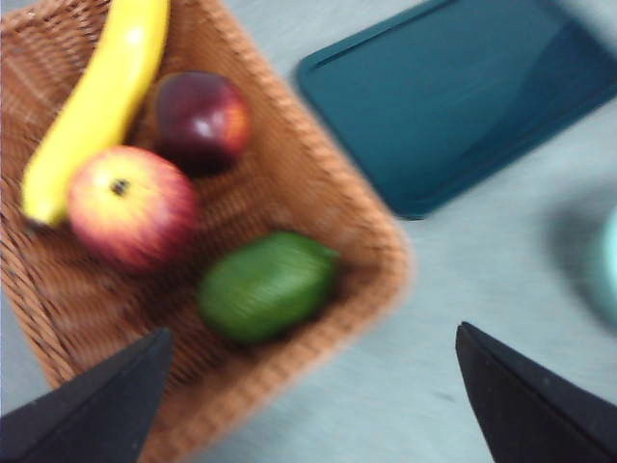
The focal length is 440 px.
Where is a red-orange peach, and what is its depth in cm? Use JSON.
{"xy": [130, 204], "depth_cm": 24.5}
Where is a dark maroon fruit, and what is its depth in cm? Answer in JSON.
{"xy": [201, 118], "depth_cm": 28.0}
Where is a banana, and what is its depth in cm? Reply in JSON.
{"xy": [97, 101], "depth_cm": 29.6}
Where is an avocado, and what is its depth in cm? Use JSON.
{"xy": [265, 285], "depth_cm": 24.4}
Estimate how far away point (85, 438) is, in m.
0.085
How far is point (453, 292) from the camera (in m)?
0.308
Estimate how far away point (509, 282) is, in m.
0.312
